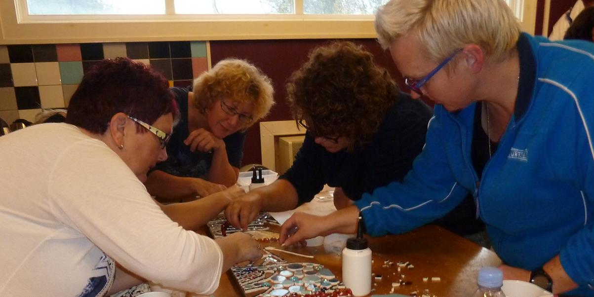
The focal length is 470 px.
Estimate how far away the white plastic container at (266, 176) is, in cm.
229.7
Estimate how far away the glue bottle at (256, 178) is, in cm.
200.4
